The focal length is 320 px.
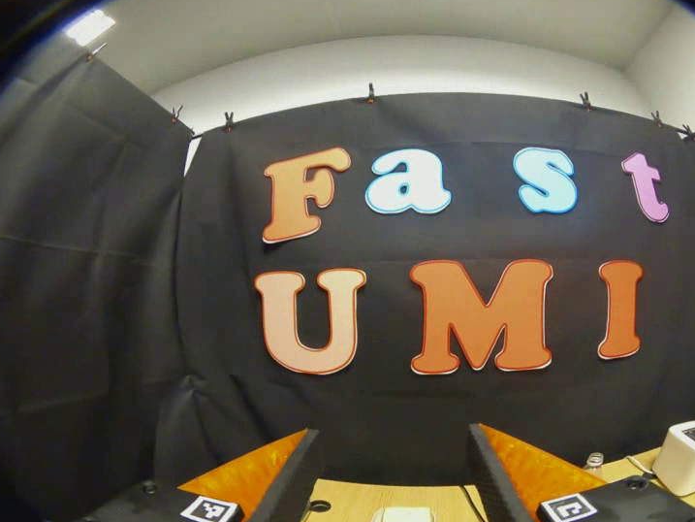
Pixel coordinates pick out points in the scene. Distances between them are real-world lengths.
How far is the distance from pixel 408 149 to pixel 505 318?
0.50m

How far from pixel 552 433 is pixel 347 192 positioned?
0.83 metres

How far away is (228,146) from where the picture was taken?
2.874ft

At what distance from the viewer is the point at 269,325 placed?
2.355 feet

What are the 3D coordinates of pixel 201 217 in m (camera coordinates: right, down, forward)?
(-0.422, -0.148, 0.817)

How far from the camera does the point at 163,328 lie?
0.70m

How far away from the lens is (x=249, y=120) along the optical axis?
35.00 inches

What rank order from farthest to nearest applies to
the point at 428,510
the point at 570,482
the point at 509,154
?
1. the point at 509,154
2. the point at 428,510
3. the point at 570,482

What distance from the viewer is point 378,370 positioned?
0.64 metres

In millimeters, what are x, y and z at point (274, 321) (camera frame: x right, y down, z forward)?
(-177, 160, 715)

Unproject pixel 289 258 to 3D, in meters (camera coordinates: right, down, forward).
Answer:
(-0.139, -0.008, 0.730)

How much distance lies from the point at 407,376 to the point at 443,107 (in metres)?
0.78

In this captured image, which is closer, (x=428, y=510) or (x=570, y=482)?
(x=570, y=482)

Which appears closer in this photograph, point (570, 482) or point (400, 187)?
point (570, 482)

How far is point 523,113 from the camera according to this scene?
2.124 feet

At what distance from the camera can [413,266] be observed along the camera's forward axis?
25.29 inches

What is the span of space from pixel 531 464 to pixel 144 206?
36.14 inches

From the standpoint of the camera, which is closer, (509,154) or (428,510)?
(428,510)

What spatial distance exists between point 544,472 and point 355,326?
60.0 centimetres

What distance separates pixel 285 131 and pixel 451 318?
2.398 ft

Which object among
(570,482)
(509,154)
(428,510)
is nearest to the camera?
(570,482)

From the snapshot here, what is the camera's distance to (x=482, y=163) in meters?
0.64

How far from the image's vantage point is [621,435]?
427mm
